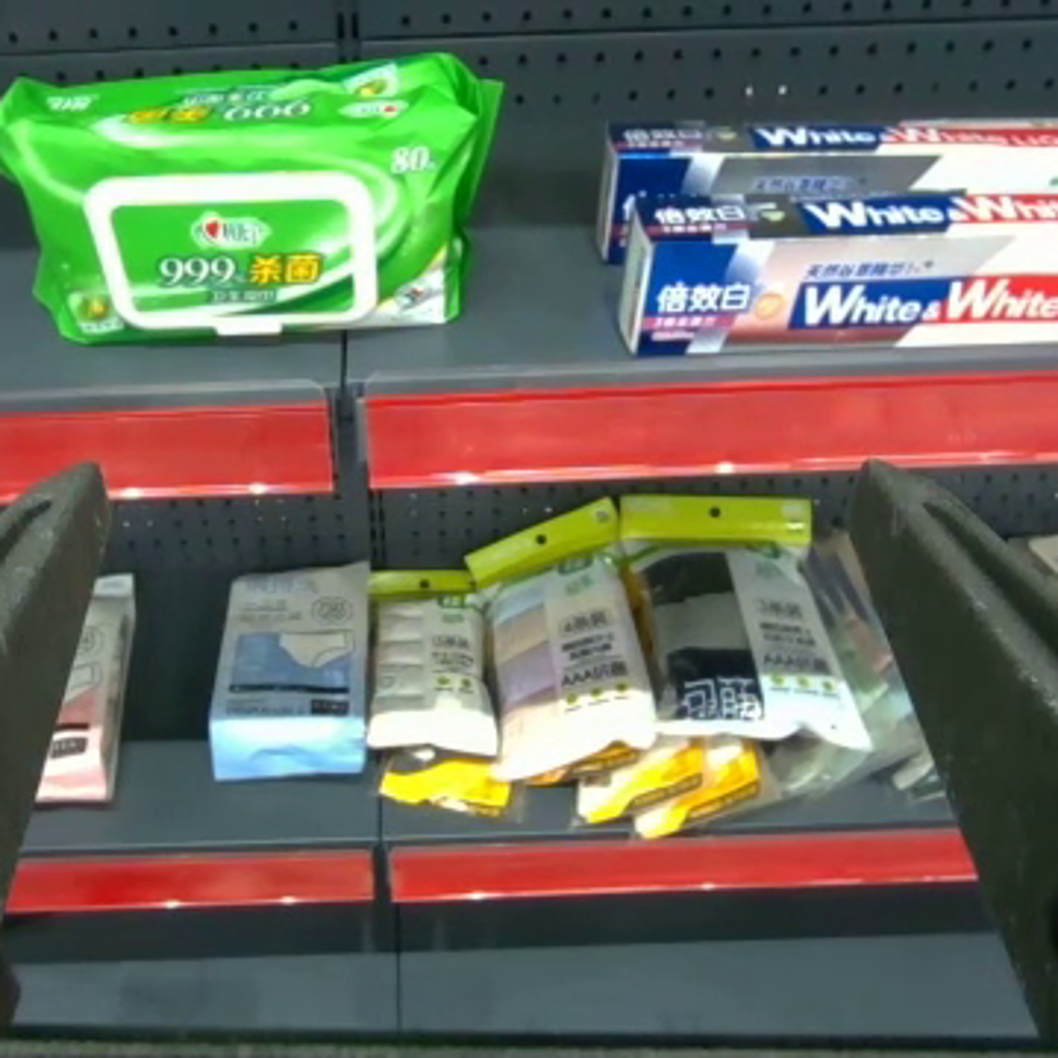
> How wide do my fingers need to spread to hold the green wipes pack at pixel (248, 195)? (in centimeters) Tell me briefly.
The green wipes pack at pixel (248, 195) is roughly 10.9 cm across.
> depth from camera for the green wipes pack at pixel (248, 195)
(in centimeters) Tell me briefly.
The z-distance from the camera to the green wipes pack at pixel (248, 195) is 38.7 cm.
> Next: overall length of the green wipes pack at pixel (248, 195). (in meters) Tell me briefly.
Taking its longest dimension, the green wipes pack at pixel (248, 195) measures about 0.184 m.
